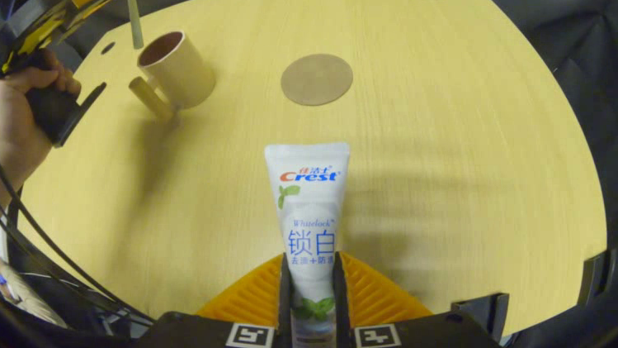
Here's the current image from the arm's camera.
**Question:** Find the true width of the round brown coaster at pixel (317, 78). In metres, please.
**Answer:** 0.095 metres

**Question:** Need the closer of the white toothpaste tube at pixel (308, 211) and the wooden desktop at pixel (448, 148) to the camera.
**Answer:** the white toothpaste tube

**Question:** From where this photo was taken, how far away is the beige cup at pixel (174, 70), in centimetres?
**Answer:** 30.0 centimetres

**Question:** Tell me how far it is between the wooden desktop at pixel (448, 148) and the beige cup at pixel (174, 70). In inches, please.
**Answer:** 13.4 inches

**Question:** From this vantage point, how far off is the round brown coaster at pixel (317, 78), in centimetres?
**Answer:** 33.6 centimetres

